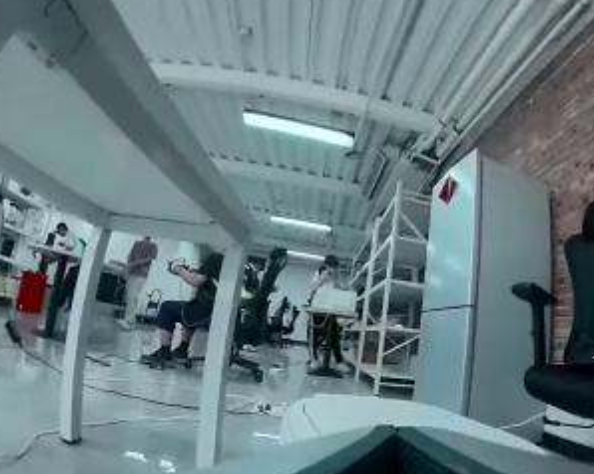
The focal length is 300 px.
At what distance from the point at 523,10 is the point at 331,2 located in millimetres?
1403

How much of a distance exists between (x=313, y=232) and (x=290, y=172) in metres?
1.04

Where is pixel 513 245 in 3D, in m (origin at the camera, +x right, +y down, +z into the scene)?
(1.022, 0.019, 1.197)

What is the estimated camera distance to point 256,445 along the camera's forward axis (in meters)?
1.02

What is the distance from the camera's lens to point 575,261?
0.81 metres

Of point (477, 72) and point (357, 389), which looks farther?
point (357, 389)

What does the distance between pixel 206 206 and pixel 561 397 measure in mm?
850

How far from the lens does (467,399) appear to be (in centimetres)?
98.3

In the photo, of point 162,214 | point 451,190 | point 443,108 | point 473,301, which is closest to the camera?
point 162,214

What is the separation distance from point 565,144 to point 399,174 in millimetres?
2309

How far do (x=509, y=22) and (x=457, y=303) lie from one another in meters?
1.81

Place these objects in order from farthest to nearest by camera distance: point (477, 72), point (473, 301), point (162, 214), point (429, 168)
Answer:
point (429, 168), point (477, 72), point (473, 301), point (162, 214)

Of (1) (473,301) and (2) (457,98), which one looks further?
(2) (457,98)

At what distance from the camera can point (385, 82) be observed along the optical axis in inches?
107.57

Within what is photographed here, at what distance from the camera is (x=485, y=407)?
3.185ft

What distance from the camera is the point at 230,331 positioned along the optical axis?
792 mm

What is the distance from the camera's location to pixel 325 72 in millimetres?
2841

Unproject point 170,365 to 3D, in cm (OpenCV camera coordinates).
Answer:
(-108.2, 101.0, 239.0)

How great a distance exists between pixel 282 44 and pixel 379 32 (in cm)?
89.1

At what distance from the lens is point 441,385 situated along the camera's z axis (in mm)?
1159

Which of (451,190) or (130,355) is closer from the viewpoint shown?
(451,190)

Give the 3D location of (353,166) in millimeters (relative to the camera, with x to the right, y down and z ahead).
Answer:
(768, -1012, 4212)

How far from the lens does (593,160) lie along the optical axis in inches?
41.07
